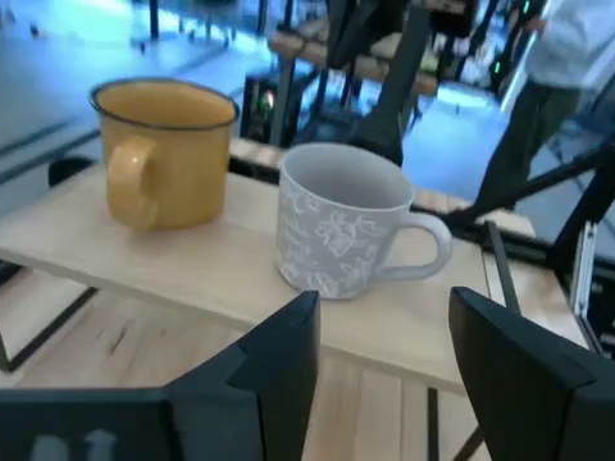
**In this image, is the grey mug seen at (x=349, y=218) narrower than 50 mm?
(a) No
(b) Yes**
a

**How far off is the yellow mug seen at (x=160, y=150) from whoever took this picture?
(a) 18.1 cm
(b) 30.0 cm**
b

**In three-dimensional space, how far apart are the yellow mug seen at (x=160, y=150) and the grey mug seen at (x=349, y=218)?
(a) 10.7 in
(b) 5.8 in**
b

